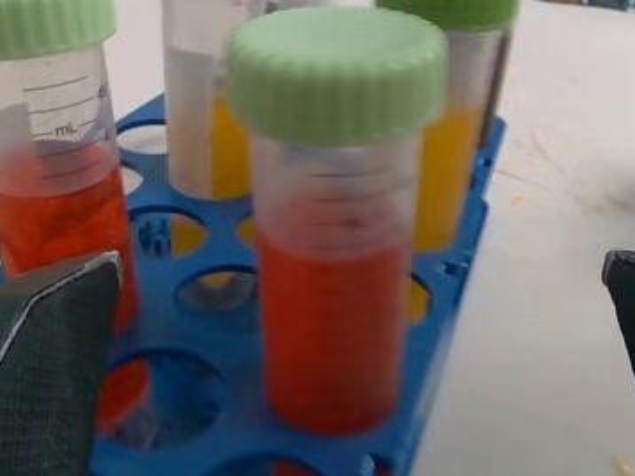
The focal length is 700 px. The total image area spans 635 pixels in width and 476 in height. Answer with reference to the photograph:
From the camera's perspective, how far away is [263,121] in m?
0.107

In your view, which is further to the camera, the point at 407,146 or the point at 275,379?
the point at 275,379

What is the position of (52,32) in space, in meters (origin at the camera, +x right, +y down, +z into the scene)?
(-0.044, -0.034, 0.113)

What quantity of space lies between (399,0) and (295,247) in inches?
2.91

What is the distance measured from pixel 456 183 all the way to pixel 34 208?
0.352 feet

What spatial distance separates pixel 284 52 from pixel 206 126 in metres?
0.096

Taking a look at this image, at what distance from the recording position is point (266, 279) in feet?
0.417

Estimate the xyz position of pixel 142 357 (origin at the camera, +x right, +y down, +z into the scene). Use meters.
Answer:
(-0.038, 0.026, 0.153)

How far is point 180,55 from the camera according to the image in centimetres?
18.5

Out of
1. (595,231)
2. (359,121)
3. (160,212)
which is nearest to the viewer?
(359,121)

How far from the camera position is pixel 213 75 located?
0.187m

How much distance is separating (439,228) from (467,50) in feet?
0.164

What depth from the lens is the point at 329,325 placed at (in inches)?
4.92

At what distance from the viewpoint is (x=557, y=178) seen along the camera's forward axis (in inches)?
13.30

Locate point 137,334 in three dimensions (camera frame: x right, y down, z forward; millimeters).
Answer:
(-40, 21, 155)

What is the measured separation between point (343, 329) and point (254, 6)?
0.098 meters

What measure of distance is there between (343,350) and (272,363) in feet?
0.055

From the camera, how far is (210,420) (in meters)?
0.153

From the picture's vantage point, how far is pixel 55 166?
0.429ft

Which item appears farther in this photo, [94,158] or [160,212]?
[160,212]

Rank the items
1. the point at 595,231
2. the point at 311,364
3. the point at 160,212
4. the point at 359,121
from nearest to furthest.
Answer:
the point at 359,121 < the point at 311,364 < the point at 160,212 < the point at 595,231

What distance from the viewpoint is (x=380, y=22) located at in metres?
0.118

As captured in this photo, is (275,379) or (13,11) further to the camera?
(275,379)
